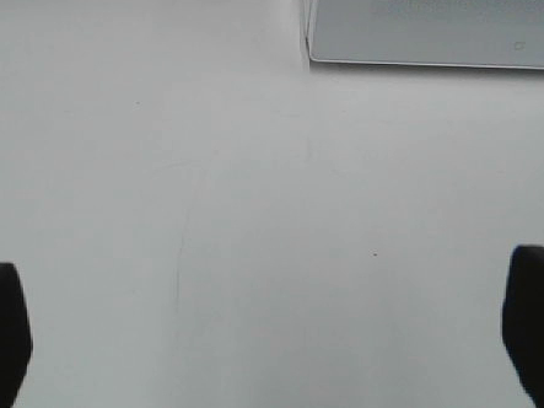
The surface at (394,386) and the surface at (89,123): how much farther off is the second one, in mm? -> 116
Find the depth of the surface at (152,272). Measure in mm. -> 407
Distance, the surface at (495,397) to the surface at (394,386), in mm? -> 59
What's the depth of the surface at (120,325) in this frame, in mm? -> 384
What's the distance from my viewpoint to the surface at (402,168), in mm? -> 474
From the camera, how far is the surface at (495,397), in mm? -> 369
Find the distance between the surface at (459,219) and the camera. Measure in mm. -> 447
